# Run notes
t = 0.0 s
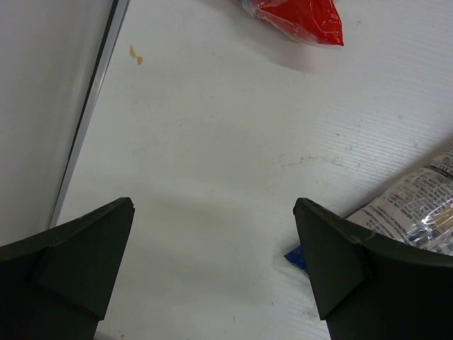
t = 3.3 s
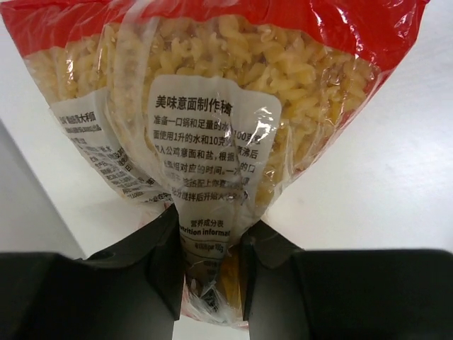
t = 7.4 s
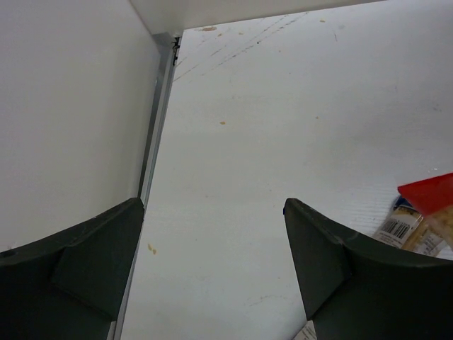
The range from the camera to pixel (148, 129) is 562 millimetres.
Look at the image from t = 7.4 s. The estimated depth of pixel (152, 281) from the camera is 407 millimetres.
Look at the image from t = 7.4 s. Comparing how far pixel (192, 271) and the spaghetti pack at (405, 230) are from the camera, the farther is pixel (192, 271).
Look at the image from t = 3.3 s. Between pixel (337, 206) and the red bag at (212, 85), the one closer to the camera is the red bag at (212, 85).
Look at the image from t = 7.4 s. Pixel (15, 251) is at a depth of 76 millimetres.
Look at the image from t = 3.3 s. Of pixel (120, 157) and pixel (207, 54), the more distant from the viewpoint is pixel (120, 157).
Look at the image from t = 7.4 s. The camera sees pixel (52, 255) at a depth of 72 millimetres.
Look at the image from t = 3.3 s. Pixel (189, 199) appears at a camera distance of 94 millimetres.
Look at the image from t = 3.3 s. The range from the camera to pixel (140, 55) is 88 millimetres.
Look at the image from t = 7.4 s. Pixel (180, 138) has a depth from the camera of 478 millimetres.
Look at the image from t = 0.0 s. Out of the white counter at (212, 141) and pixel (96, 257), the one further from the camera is the white counter at (212, 141).
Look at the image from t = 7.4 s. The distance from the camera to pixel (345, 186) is 376 millimetres.
